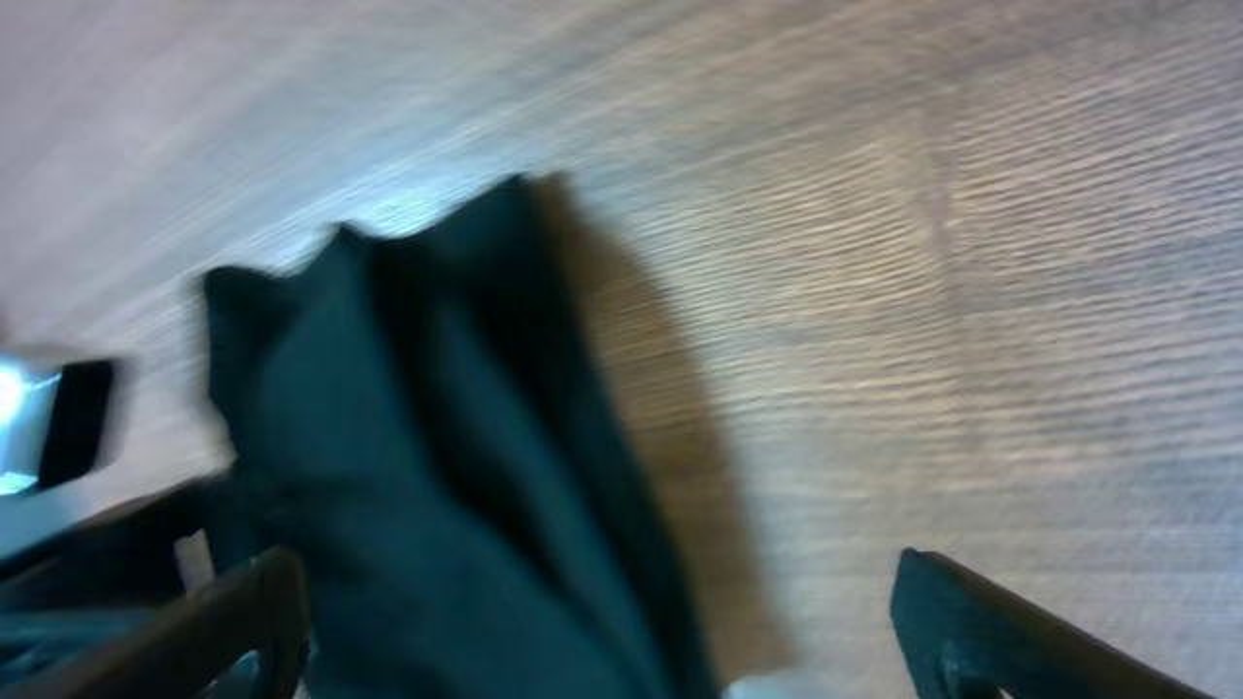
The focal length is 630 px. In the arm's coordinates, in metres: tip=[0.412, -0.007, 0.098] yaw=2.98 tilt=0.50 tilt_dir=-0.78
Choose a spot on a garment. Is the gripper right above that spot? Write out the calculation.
Garment: pixel (437, 472)
Spot straight below the gripper: (762, 415)
Gap right in the image ≈ -0.108 m
Gap up in the image ≈ -0.029 m
Image right, in the arm's axes = (cos(yaw), sin(yaw)) = (cos(2.98), sin(2.98)) = (-0.987, 0.161)
Image up, in the arm's axes = (-sin(yaw), cos(yaw)) = (-0.161, -0.987)
Move = gap right · image right + gap up · image up = -0.108 · (-0.987, 0.161) + (-0.029) · (-0.161, -0.987) = (0.111, 0.011) m
New position = tip + move = (0.412, -0.007) + (0.111, 0.011) = (0.523, 0.004) m
Length of the move = √(0.111² + 0.011²) = 0.112 m
Lined up (within 0.02 m)? 0.112 ≥ 0.02, so no
